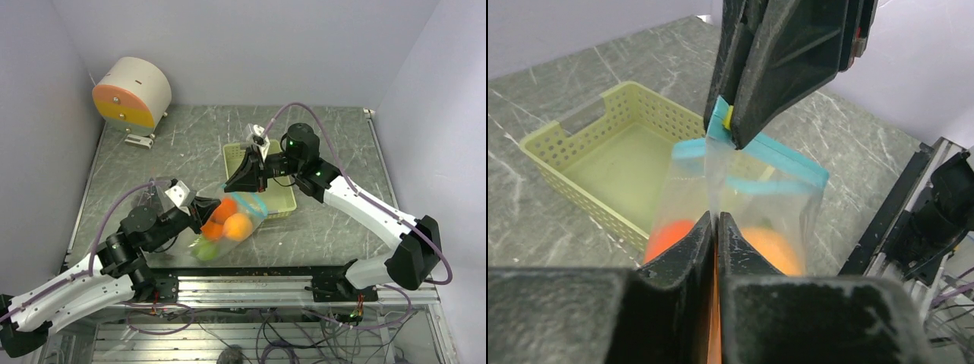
Quick one: depth of pixel x=925, y=257?
Answer: About 46.2 centimeters
Pixel x=902, y=220 or pixel x=867, y=117, farther from camera?
Answer: Pixel x=867, y=117
Is pixel x=757, y=67 nearer the camera than pixel x=542, y=263 is? True or false?
Answer: True
I'd like the distance from the camera to pixel x=548, y=37.
Answer: About 62.3 centimeters
